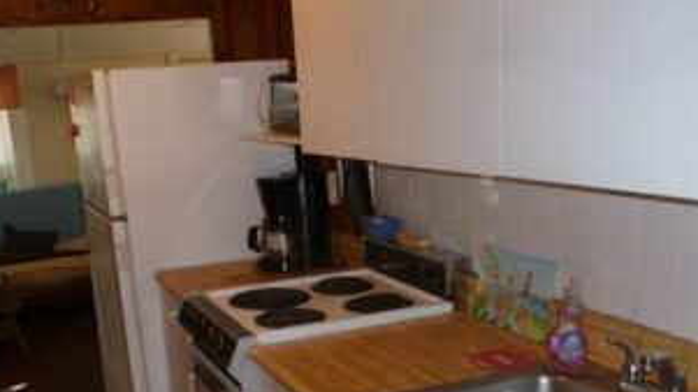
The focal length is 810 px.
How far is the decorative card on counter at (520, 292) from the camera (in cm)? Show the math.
Edge pixels: (475, 274), (560, 298)
Real size: about 22.5 cm
Size in pixels = sqrt((560 - 475)^2 + (298 - 274)^2) = 88 px
Distance from the camera = focal length * real size / size in pixels = 810 * 22.5 / 88 = 207.1 cm
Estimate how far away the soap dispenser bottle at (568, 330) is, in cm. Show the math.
Edge pixels: (571, 278), (571, 372)
Real size: about 20.3 cm
Size in pixels = 372 - 278 = 94 px
Distance from the camera = focal length * real size / size in pixels = 810 * 20.3 / 94 = 174.9 cm
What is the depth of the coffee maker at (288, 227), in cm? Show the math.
Edge pixels: (288, 172), (288, 272)
Real size: about 35.6 cm
Size in pixels = 272 - 172 = 100 px
Distance from the camera = focal length * real size / size in pixels = 810 * 35.6 / 100 = 288.4 cm
